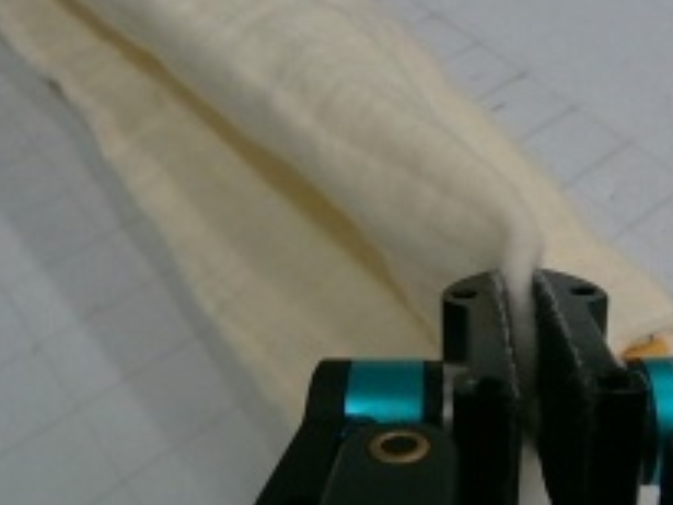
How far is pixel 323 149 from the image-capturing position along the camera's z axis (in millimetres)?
141

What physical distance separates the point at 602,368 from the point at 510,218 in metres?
0.044

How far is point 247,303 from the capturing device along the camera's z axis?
15.2cm

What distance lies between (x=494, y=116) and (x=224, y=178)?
72 mm

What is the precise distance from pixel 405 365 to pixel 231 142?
10.6 centimetres

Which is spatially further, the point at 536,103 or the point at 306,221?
the point at 536,103

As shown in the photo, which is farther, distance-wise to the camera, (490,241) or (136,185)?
(136,185)

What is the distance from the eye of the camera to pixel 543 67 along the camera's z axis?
20.5cm

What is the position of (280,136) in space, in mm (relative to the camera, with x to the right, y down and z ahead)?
(-11, -24, 151)

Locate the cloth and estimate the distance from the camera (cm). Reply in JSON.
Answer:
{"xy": [290, 126], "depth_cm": 14.7}

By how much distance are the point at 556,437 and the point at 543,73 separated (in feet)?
0.468

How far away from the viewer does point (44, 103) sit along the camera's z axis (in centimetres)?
21.3

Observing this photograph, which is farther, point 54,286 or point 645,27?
point 645,27

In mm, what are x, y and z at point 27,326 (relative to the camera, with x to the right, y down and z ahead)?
(-64, 16, 161)

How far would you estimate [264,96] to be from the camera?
0.154m

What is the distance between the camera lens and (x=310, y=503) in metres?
0.071

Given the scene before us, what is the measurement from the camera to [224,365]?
0.144 m

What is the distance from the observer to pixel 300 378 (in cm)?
13.5
